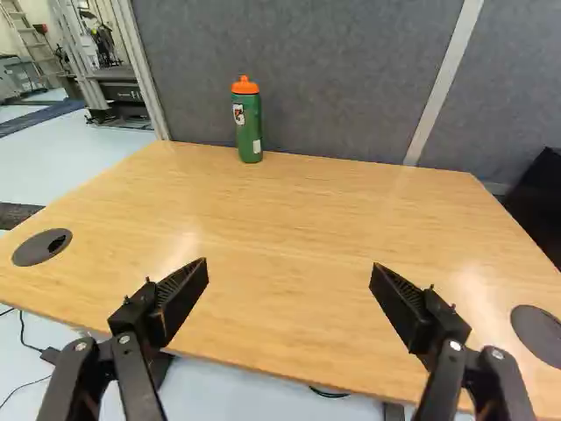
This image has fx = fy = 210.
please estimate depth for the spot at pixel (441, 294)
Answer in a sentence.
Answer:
Measured from the camera, the spot at pixel (441, 294) is 320mm away.
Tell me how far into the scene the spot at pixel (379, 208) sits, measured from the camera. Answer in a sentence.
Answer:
Seen from the camera, the spot at pixel (379, 208) lies at a depth of 484mm.
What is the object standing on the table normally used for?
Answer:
It is a sports bottle, normally used for carrying and drinking water or other drinks.
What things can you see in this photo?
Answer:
There is a green bottle with an orange lid, a wooden table, grey partition panels, black gripper fingers, some cables and a ladder.
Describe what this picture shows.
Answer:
A robot's black gripper fingers reach over a mostly bare wooden table, with a green bottle standing at the far edge in front of a grey partition.
